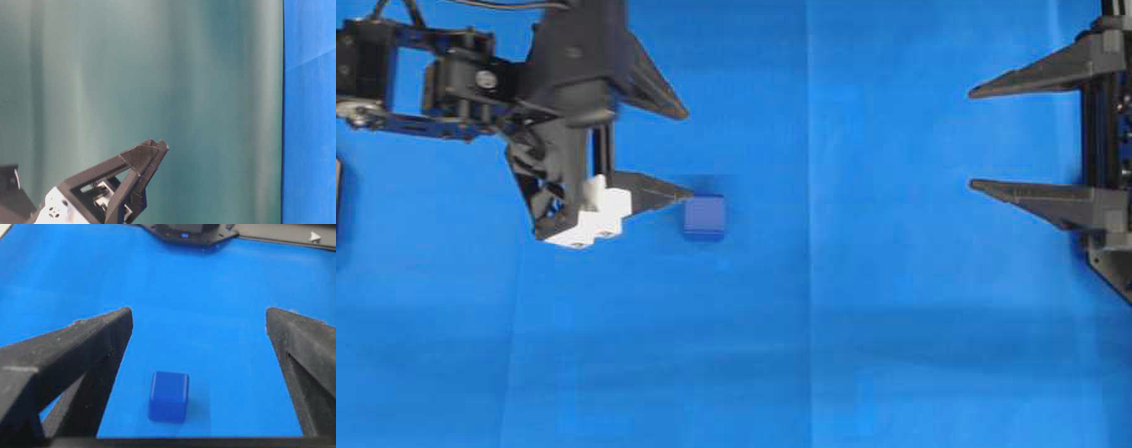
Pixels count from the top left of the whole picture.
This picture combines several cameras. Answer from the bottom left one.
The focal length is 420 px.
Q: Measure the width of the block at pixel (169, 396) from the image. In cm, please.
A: about 3.8 centimetres
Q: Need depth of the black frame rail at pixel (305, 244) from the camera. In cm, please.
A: about 82.4 centimetres
